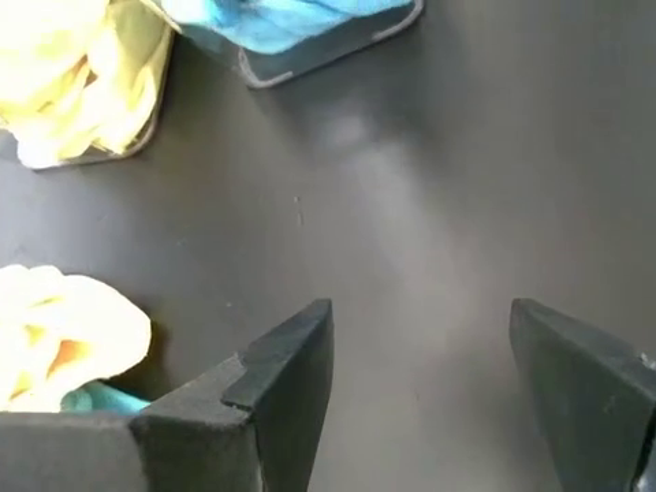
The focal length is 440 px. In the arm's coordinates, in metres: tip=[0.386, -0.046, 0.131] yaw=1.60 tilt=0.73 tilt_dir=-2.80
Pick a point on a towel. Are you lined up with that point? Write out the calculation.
Towel: pixel (263, 25)
Spot straight below the gripper: (471, 369)
Gap right in the image ≈ -0.111 m
Gap up in the image ≈ 0.210 m
Image right, in the arm's axes = (cos(yaw), sin(yaw)) = (cos(1.60), sin(1.60)) = (-0.029, 1.000)
Image up, in the arm's axes = (-sin(yaw), cos(yaw)) = (-1.000, -0.029)
Move = gap right × image right + gap up × image up = -0.111 × (-0.029, 1.000) + 0.210 × (-1.000, -0.029) = (-0.207, -0.117) m
Goal = tip + move = (0.386, -0.046) + (-0.207, -0.117) = (0.179, -0.163) m
Length of the move = √((-0.207)² + (-0.117)²) = 0.238 m
Lined up (within 0.02 m)? 0.238 ≥ 0.02, so no
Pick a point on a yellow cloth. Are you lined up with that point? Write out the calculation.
Yellow cloth: pixel (44, 332)
Spot straight below the gripper: (471, 369)
Gap right in the image ≈ -0.257 m
Gap up in the image ≈ 0.026 m
Image right, in the arm's axes = (cos(yaw), sin(yaw)) = (cos(1.60), sin(1.60)) = (-0.029, 1.000)
Image up, in the arm's axes = (-sin(yaw), cos(yaw)) = (-1.000, -0.029)
Move = gap right × image right + gap up × image up = -0.257 × (-0.029, 1.000) + 0.026 × (-1.000, -0.029) = (-0.019, -0.258) m
Goal = tip + move = (0.386, -0.046) + (-0.019, -0.258) = (0.367, -0.304) m
Length of the move = √((-0.019)² + (-0.258)²) = 0.259 m
Lined up (within 0.02 m)? 0.259 ≥ 0.02, so no
